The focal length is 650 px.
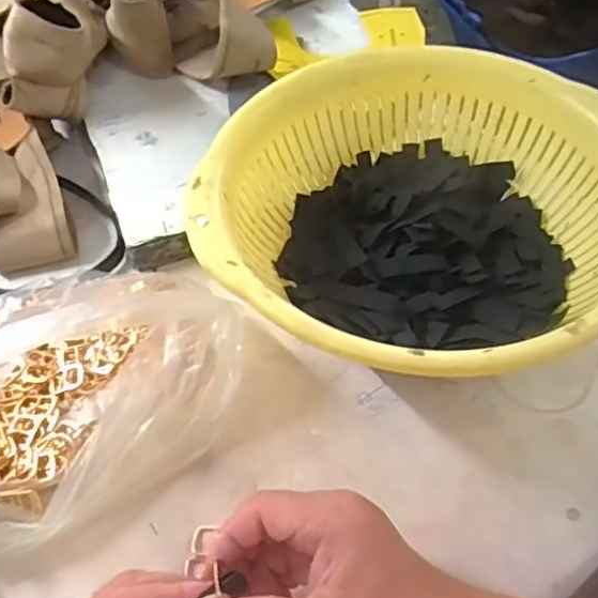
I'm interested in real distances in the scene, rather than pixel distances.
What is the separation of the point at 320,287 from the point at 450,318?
0.09 meters

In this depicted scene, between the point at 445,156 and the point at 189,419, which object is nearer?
the point at 189,419

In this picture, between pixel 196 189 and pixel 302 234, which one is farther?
pixel 302 234

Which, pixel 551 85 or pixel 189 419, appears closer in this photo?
pixel 189 419

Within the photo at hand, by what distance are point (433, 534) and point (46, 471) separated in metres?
0.23

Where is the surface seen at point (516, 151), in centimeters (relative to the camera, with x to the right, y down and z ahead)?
(16.6, -11.3, 49.1)

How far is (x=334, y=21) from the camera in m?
0.67

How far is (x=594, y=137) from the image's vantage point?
1.442ft

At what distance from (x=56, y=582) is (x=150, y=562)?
5.5cm

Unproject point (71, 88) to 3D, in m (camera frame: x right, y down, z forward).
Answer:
(-0.192, -0.178, 0.570)

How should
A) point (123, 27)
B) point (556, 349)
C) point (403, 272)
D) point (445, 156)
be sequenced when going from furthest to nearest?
point (123, 27) → point (445, 156) → point (403, 272) → point (556, 349)

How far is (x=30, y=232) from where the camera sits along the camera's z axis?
0.50 meters

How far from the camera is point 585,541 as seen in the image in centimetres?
37.2

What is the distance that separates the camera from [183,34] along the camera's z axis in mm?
625

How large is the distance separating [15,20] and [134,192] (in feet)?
0.50

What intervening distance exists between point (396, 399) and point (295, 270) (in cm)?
11.4

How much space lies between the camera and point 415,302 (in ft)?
1.44

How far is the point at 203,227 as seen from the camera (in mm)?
389

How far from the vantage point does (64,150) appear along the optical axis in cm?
60.8

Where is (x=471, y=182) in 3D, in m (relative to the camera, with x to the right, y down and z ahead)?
(0.131, -0.088, 0.489)

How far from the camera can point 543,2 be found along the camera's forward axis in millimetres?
1237

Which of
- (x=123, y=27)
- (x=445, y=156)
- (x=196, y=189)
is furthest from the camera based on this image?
(x=123, y=27)

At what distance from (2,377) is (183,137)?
0.806 ft
